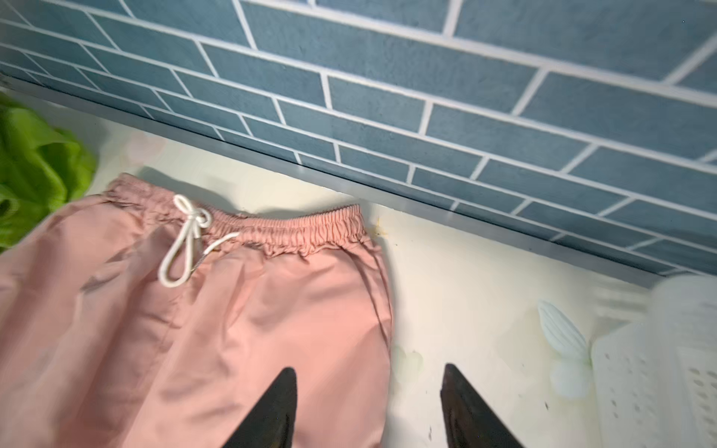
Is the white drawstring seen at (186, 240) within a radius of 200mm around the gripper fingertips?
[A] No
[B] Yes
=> A
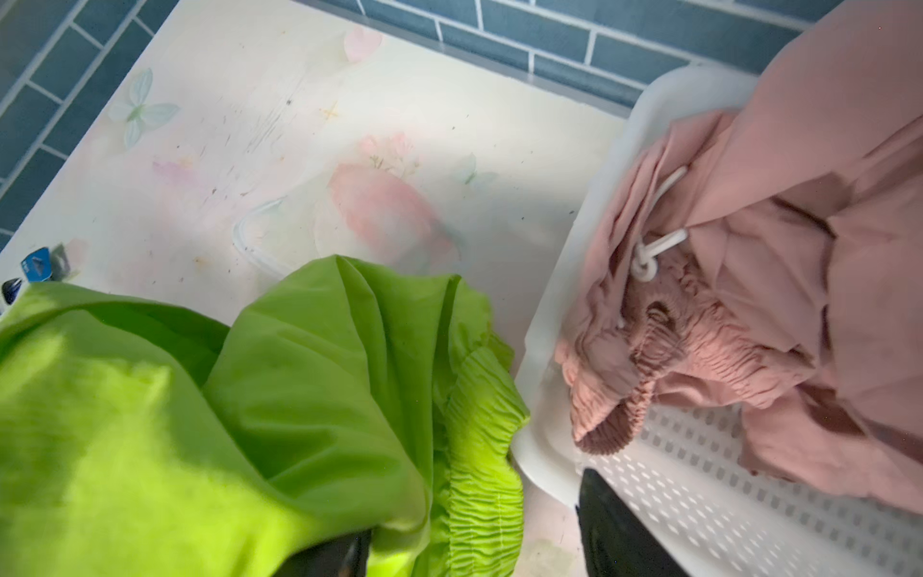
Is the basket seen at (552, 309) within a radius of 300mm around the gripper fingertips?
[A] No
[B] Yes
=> B
